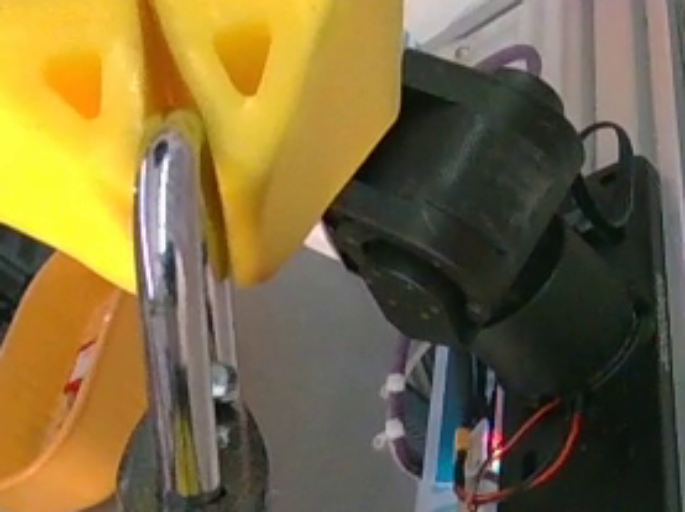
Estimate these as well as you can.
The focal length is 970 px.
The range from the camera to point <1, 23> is 0.080 metres.
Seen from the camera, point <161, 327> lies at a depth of 0.073 metres.
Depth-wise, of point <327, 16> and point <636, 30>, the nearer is point <327, 16>.
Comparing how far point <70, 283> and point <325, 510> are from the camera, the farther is point <70, 283>.
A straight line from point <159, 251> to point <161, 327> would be 0.006 metres long.
